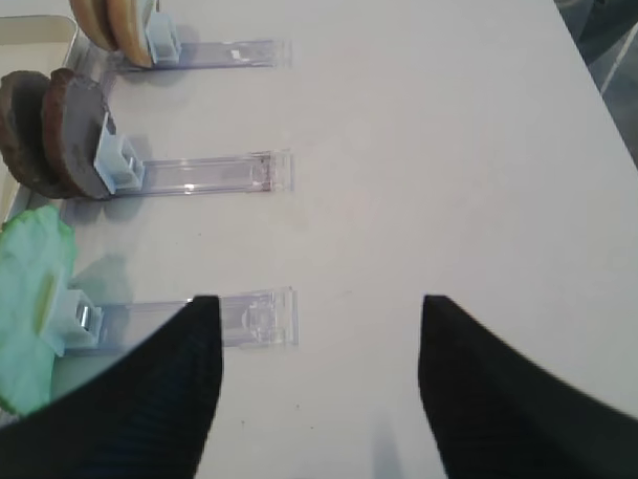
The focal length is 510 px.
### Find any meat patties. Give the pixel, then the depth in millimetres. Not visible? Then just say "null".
(49, 135), 322 mm

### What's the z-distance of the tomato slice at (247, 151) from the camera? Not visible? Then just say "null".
null

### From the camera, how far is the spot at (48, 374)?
Roughly 306 mm.

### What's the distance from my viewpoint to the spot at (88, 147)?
Roughly 359 mm.

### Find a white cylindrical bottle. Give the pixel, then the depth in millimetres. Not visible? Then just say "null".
null

